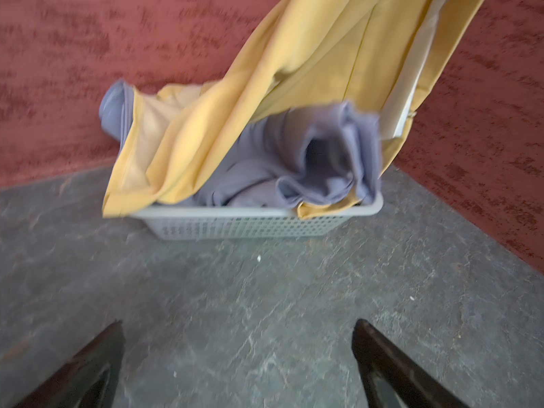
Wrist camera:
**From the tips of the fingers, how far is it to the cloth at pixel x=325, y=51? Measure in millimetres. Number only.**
237

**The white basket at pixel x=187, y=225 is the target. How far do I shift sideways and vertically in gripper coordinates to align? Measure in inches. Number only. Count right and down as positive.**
-2.5, 2.9

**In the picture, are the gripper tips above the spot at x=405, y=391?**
yes

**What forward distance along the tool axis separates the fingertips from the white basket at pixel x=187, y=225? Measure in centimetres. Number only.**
19.6

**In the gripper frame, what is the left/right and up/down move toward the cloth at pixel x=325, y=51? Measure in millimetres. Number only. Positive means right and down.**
86, -109

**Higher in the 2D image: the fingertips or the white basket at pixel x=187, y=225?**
the white basket at pixel x=187, y=225

